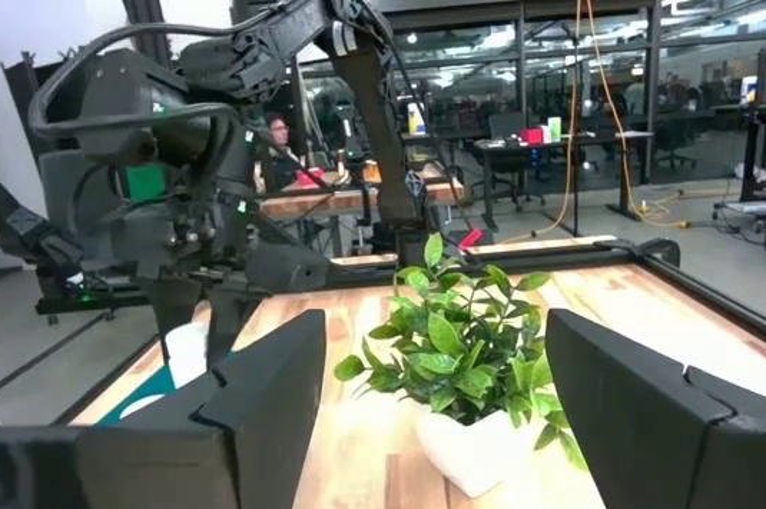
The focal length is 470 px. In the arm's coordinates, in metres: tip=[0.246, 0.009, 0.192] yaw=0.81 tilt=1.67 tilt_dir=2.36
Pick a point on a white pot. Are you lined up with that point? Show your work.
White pot: at (477, 452)
Going straight down, the gripper lands: below the picture
Gap right in the picture ≈ 0.021 m
Gap up in the picture ≈ 0.178 m
Picture right, in the arm's axes = (cos(yaw), sin(yaw)) = (cos(0.81), sin(0.81)) = (0.689, 0.724)
Picture up, in the arm's axes = (-sin(yaw), cos(yaw)) = (-0.724, 0.689)
Move = gap right * picture right + gap up * picture up = 0.021 * (0.689, 0.724) + 0.178 * (-0.724, 0.689) = (-0.114, 0.138) m
New position = tip + move = (0.246, 0.009) + (-0.114, 0.138) = (0.132, 0.147) m
Distance to move = sqrt((-0.114)^2 + 0.138^2) = 0.179 m
Lined up (within 0.02 m)? 0.179 >= 0.02, so no
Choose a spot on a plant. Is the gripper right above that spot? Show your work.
Plant: at (467, 369)
Going straight down, the gripper lands: below the picture
Gap right in the picture ≈ 0.019 m
Gap up in the picture ≈ 0.171 m
Picture right, in the arm's axes = (cos(yaw), sin(yaw)) = (cos(0.81), sin(0.81)) = (0.689, 0.724)
Picture up, in the arm's axes = (-sin(yaw), cos(yaw)) = (-0.724, 0.689)
Move = gap right * picture right + gap up * picture up = 0.019 * (0.689, 0.724) + 0.171 * (-0.724, 0.689) = (-0.111, 0.132) m
New position = tip + move = (0.246, 0.009) + (-0.111, 0.132) = (0.135, 0.141) m
Distance to move = sqrt((-0.111)^2 + 0.132^2) = 0.172 m
Lined up (within 0.02 m)? 0.172 >= 0.02, so no
